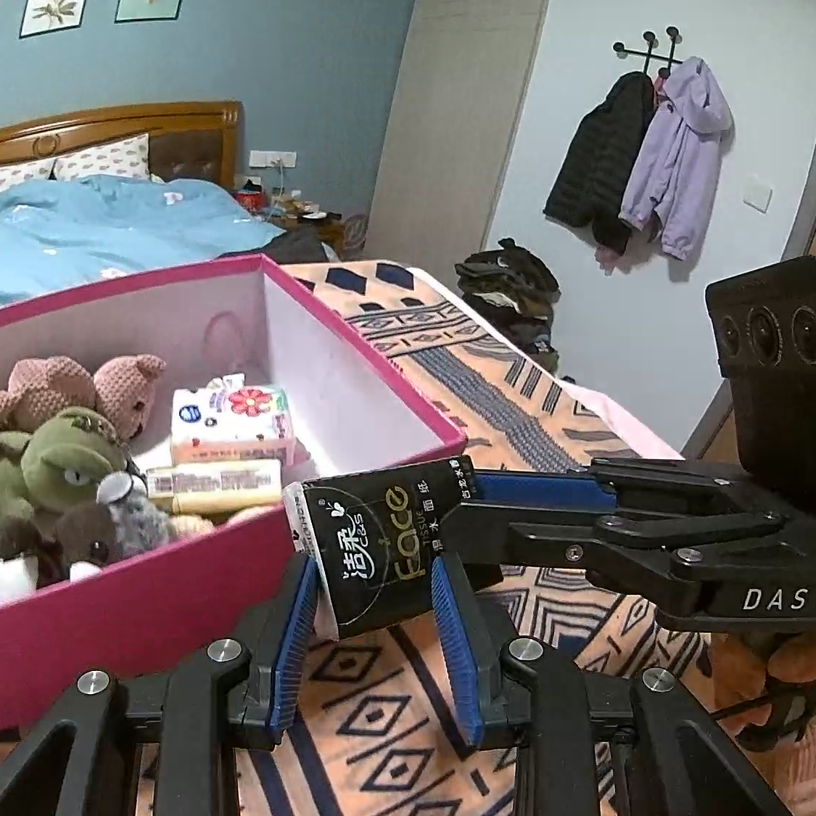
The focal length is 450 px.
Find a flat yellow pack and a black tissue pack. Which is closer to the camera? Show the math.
Flat yellow pack: pixel (216, 481), depth ≈ 22.0 cm
Black tissue pack: pixel (383, 544), depth ≈ 12.4 cm
Depths: 12.4 < 22.0
Closer: black tissue pack
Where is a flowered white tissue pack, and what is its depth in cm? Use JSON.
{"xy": [234, 423], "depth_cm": 24.9}
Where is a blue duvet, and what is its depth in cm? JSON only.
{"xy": [71, 238], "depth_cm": 89.8}
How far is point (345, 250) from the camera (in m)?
2.353
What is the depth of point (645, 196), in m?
1.002
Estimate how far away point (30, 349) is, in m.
0.244
